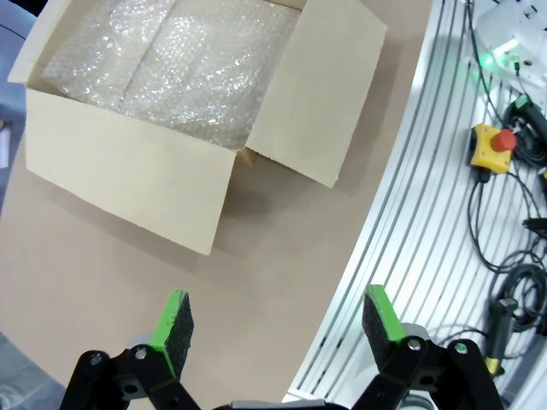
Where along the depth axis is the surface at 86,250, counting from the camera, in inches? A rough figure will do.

16

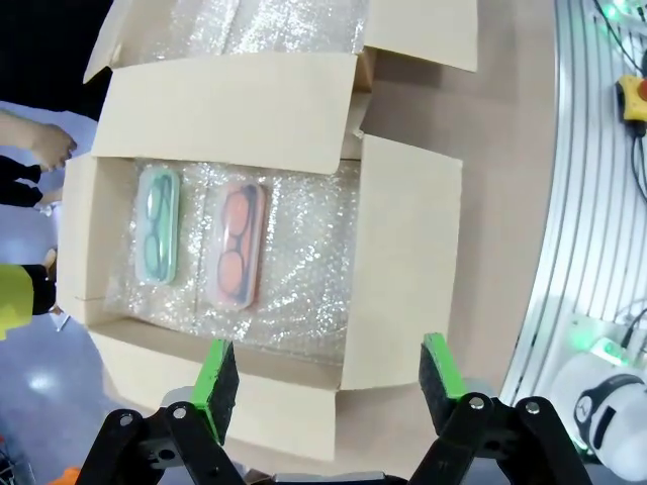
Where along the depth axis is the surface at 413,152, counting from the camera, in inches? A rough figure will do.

14

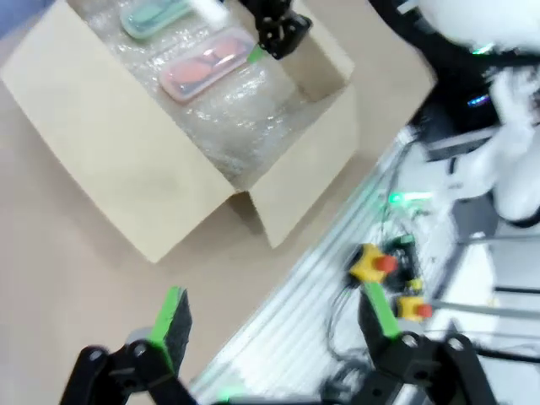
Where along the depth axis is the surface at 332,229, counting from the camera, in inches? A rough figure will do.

28

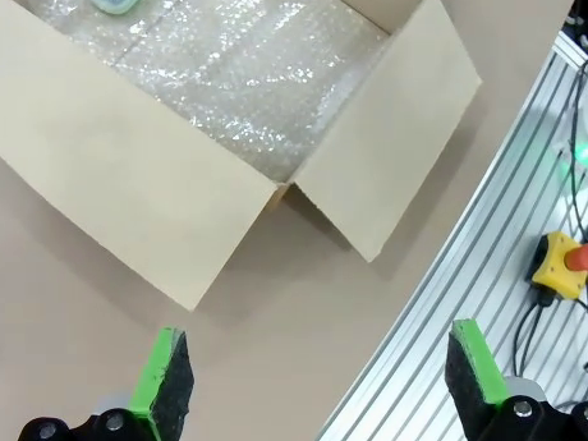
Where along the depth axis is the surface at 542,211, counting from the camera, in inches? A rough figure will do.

26

